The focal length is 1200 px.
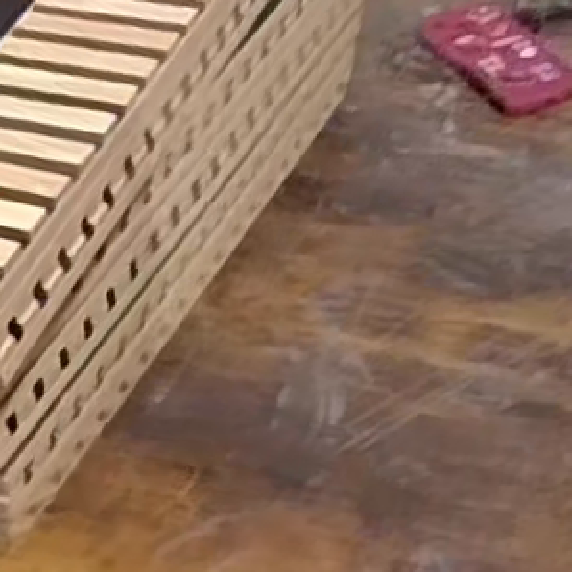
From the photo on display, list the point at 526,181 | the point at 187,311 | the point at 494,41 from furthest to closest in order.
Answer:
the point at 494,41 > the point at 526,181 > the point at 187,311

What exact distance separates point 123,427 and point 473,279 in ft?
0.96

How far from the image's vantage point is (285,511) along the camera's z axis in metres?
0.78

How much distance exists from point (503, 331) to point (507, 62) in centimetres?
30.4

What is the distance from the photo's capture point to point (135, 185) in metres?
0.78

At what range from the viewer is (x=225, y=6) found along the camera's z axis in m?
0.85

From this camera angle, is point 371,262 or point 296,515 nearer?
point 296,515

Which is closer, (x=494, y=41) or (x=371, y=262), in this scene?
(x=371, y=262)

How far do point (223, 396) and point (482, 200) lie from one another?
280mm

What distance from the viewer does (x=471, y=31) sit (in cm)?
114.6

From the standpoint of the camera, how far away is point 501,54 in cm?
111.0

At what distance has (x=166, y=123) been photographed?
80.9 cm

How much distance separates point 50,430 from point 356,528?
0.20 metres

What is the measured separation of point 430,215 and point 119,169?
325 millimetres

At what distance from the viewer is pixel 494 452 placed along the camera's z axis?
81.3 cm

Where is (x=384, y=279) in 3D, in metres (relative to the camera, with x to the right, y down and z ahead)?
(0.074, -0.004, 0.949)

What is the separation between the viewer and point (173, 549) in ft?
2.50

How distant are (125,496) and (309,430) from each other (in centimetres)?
13.5

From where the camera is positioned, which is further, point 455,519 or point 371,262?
point 371,262

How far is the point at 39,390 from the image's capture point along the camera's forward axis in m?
0.74

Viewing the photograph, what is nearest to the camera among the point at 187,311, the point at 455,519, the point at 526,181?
the point at 455,519

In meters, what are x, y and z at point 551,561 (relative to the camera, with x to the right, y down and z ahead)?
(0.162, 0.169, 0.749)

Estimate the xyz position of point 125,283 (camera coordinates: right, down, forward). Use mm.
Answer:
(-107, -2, 808)
